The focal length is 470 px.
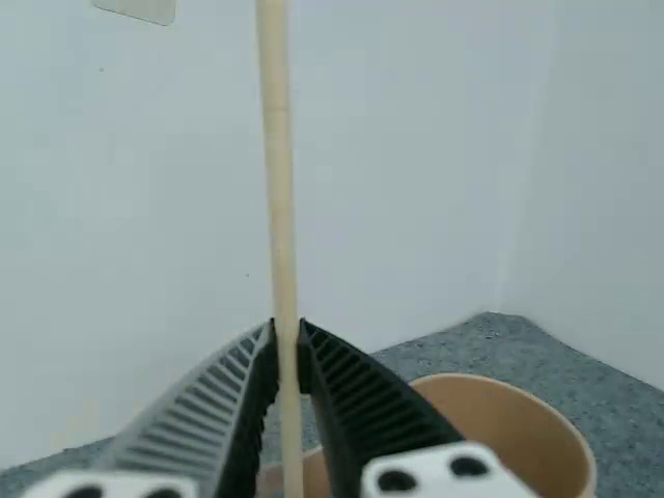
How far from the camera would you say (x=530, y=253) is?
0.71 metres

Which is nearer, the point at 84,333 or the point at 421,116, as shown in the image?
the point at 84,333

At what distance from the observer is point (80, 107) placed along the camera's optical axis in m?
0.34

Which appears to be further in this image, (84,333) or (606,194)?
(606,194)

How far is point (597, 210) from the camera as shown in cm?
62.3

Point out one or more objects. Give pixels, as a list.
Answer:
- paper cup (519, 425)
- chopstick (277, 208)

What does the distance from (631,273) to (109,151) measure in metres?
0.62

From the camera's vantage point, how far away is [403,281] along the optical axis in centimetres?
59.3

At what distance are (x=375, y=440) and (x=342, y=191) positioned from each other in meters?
0.43

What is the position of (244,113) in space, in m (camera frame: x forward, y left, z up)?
(0.411, 0.066, 0.113)

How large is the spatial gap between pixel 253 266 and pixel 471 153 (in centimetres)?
32.3

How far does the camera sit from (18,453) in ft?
1.28

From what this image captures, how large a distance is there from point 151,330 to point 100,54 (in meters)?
0.23

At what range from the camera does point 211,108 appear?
394mm

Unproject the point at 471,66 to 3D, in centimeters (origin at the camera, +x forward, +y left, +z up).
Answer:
(55.8, -17.8, 20.8)

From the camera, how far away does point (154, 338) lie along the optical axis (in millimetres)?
426

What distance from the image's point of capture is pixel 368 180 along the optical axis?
518mm
